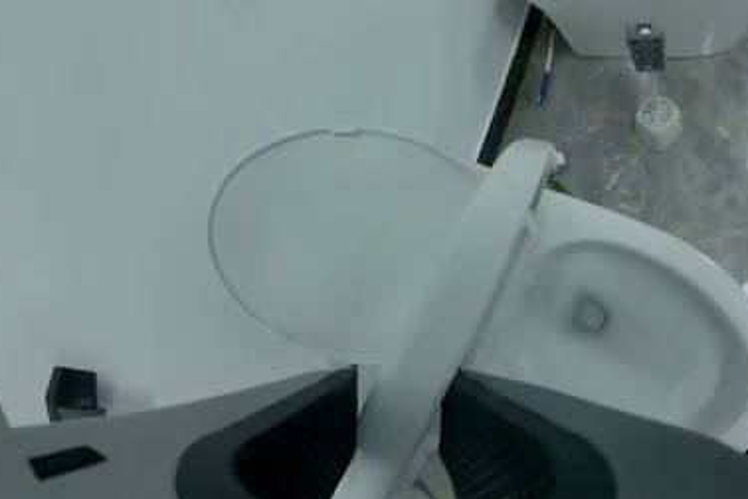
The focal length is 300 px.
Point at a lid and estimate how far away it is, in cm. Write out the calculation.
Position in the image: (329, 226)
Edge pixels: (277, 330), (376, 131)
Span in pixels = √((376 - 277)² + (330 - 131)²) = 222 px
Physical span ≈ 29.4 cm
Distance = focal length · physical span / span in pixels = 300 · 29.4 / 222 = 39.7 cm
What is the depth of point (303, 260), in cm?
37.6
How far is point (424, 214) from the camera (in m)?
0.432
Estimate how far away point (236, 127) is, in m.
0.536
